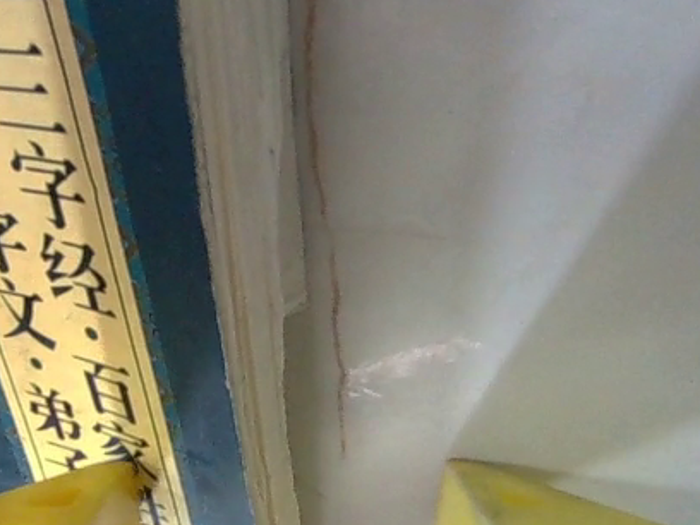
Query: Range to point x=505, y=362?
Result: The camera is 7.9 centimeters from point x=505, y=362.
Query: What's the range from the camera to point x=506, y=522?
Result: Roughly 7.6 centimeters.
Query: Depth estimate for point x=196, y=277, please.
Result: 7.1 centimeters, roughly.
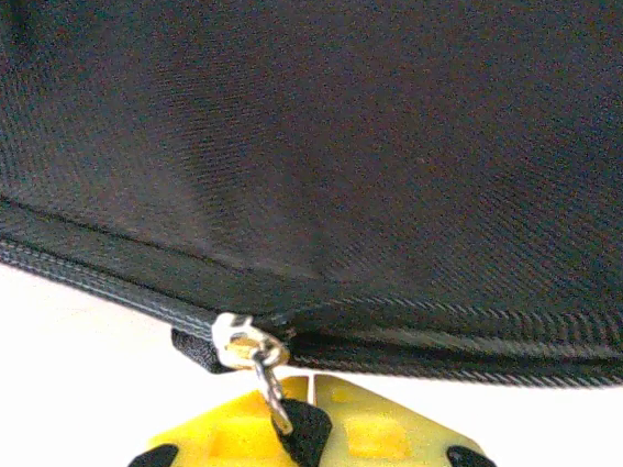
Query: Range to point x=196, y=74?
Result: The camera is 17.1 centimeters from point x=196, y=74.
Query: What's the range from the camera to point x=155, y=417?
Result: Roughly 16.2 centimeters.
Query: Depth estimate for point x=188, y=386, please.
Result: 16.1 centimeters, roughly.
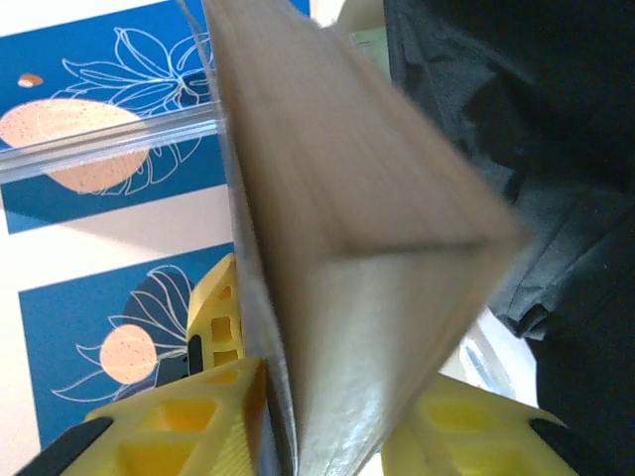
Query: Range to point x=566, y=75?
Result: The camera is 16.6 centimeters from point x=566, y=75.
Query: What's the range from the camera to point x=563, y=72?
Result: Roughly 16.7 centimeters.
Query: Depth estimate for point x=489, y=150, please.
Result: 22.7 centimeters, roughly.
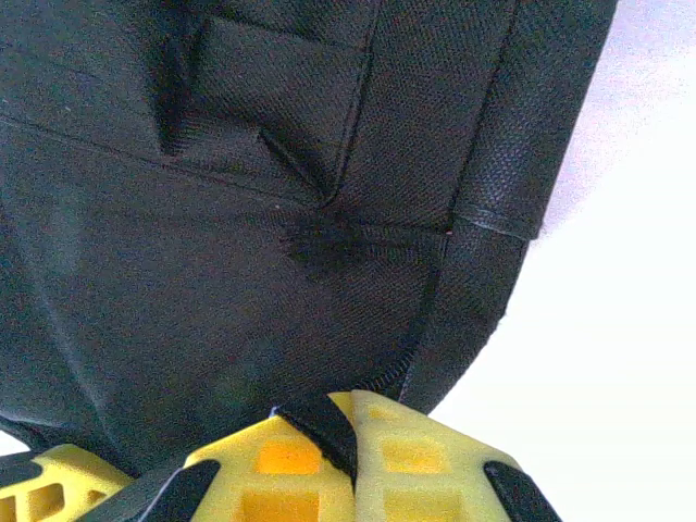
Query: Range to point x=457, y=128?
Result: The camera is 12.2 centimeters from point x=457, y=128.
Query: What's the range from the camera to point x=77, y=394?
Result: Roughly 18.4 centimeters.
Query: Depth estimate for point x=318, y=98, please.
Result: 13.1 centimeters, roughly.
